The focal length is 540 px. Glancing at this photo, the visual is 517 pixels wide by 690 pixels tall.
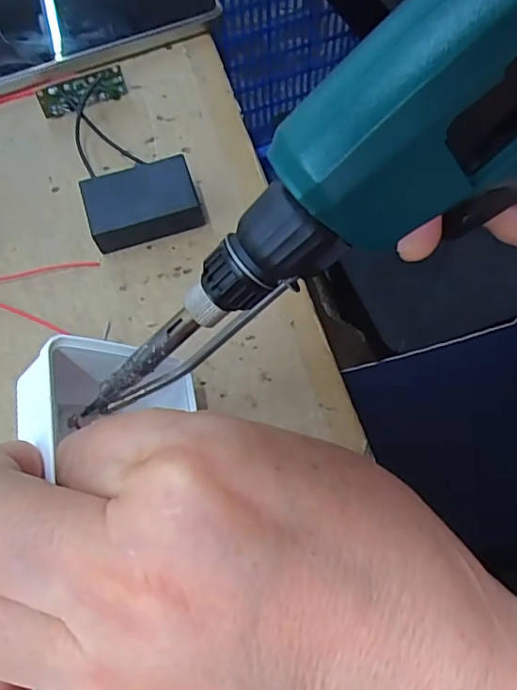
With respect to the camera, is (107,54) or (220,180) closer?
(220,180)

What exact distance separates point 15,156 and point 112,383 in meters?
0.164

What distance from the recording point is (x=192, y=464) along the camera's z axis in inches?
3.94

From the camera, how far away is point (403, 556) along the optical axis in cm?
11.3

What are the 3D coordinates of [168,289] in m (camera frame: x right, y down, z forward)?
(-0.039, -0.024, 0.232)

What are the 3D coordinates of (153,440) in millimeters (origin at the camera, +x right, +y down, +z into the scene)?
(-21, 19, 109)

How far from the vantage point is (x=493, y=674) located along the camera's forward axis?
11.0 centimetres

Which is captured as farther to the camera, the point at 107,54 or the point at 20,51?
the point at 20,51

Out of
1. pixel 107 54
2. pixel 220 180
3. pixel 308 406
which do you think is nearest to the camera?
pixel 308 406

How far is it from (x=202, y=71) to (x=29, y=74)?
0.090 m

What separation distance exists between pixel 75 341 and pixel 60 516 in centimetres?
7.5

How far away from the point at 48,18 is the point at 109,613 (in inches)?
14.56

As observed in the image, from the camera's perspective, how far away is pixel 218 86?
0.935 ft

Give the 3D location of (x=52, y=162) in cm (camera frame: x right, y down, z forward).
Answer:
(-10.2, -9.1, 26.6)

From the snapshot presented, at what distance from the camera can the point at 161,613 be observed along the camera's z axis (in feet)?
0.311

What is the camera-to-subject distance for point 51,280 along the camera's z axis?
236mm

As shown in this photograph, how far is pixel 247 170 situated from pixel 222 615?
210mm

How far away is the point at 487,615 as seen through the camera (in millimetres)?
116

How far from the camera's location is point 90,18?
0.339 meters

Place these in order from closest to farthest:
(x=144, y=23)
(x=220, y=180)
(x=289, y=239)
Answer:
(x=289, y=239) < (x=220, y=180) < (x=144, y=23)

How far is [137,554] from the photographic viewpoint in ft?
0.314

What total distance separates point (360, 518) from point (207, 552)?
0.111ft
